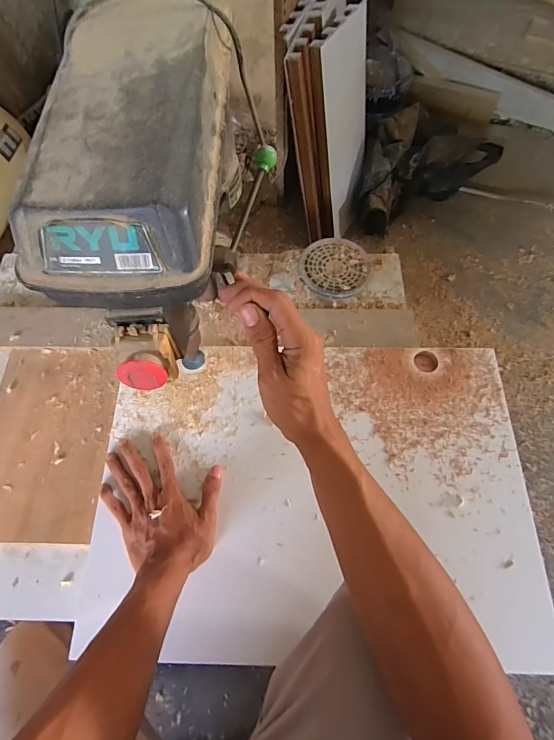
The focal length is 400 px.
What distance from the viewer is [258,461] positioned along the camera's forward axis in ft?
1.764

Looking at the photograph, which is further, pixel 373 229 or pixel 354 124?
pixel 373 229

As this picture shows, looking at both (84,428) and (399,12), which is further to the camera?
(399,12)

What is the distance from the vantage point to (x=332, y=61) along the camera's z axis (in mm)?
663

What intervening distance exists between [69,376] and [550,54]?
1.342 m

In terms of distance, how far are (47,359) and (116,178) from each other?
1.456 ft

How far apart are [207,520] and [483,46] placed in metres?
1.324

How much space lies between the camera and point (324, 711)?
33.5 centimetres

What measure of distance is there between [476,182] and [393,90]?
312 millimetres

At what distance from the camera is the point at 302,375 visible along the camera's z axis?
0.331 m

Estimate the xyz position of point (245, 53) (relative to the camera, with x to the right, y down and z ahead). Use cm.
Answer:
(-7.6, -76.9, 96.5)

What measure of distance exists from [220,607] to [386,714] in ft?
0.695

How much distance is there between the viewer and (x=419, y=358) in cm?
60.2

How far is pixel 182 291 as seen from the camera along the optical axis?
0.973ft

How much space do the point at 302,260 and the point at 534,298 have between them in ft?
1.950

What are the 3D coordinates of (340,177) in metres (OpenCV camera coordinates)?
(0.136, -0.417, 0.868)

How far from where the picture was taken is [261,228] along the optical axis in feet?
3.293

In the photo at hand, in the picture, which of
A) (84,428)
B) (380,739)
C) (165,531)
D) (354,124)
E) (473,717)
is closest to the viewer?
(473,717)

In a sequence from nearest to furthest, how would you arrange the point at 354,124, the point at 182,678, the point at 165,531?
the point at 165,531
the point at 182,678
the point at 354,124

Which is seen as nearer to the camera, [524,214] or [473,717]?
[473,717]

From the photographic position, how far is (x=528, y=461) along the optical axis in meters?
0.782

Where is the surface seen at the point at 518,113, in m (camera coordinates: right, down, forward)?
(0.625, -0.664, 1.051)

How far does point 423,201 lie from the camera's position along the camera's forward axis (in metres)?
1.033
